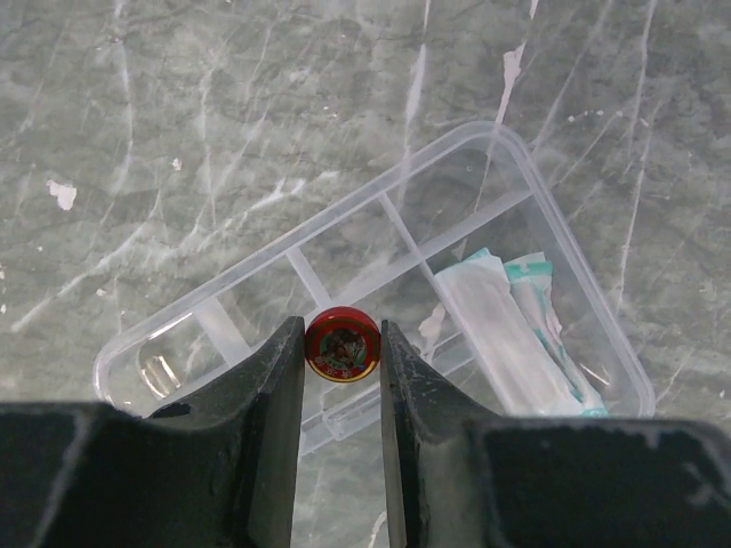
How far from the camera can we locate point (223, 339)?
0.688 ft

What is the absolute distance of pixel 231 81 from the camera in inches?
7.57

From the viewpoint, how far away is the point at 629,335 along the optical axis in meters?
0.213

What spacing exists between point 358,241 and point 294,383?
10.2 cm

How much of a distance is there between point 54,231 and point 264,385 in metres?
0.170

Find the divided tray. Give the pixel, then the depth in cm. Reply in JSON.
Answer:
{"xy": [504, 137], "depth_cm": 19.8}

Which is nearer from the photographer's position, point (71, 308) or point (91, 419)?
point (91, 419)

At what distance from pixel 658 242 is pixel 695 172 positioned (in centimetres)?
3.5

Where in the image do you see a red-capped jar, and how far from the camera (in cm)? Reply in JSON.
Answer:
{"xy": [343, 348], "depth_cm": 14.8}

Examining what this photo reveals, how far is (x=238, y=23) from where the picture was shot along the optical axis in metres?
0.189

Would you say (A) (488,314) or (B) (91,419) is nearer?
(B) (91,419)

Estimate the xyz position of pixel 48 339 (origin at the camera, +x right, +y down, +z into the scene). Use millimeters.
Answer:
(-149, 30, 208)

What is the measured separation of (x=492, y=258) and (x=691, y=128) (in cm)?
10.8

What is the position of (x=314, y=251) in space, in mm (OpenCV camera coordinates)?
(-23, -11, 204)

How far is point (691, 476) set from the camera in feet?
0.101

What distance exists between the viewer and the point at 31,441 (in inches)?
1.26

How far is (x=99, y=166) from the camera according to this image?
0.646ft

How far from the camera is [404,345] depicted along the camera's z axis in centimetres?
11.6
